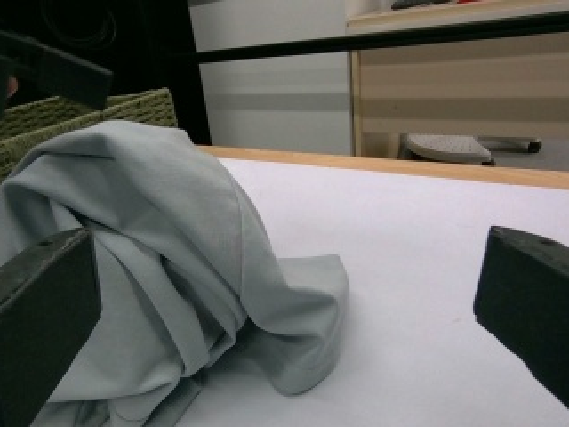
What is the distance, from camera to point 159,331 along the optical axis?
0.21 m

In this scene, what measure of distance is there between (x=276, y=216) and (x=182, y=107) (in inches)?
55.02

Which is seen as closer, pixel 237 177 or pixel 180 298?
pixel 180 298

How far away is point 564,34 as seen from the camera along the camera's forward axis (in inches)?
46.59

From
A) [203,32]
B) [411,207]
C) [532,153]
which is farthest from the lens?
[532,153]

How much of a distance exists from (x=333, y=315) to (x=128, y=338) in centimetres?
11.6

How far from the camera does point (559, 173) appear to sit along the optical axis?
44.7 centimetres

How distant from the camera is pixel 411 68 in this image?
1.43 meters

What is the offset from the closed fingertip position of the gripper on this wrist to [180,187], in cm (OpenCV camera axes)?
(-5.2, -1.9, 7.8)

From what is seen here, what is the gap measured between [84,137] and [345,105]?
149.4 centimetres

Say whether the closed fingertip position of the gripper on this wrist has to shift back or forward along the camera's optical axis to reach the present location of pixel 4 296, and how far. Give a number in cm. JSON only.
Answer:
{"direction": "back", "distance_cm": 5.2}

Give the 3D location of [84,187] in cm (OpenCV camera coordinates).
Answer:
(-10.4, -1.3, 19.2)

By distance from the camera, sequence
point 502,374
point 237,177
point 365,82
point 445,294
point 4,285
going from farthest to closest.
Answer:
point 365,82 → point 237,177 → point 445,294 → point 502,374 → point 4,285

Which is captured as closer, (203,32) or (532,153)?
(203,32)

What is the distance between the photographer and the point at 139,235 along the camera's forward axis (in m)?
0.20

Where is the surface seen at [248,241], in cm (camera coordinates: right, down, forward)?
(-1.9, 1.4, 20.2)

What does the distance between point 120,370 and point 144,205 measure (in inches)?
3.45

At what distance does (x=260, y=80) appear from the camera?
5.592 ft

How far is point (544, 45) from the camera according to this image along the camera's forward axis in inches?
47.88

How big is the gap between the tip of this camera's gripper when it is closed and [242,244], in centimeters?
9.1

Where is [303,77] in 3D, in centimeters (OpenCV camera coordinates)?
(7.4, -56.4, 161.2)

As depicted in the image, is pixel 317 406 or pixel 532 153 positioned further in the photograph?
pixel 532 153

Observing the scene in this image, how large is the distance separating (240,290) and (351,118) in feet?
4.87

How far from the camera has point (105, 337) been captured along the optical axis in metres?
0.20

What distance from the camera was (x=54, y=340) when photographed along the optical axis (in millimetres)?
73

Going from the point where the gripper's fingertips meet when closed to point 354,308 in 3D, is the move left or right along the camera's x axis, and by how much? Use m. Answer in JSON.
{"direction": "right", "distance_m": 0.049}

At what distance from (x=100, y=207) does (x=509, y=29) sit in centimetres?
108.7
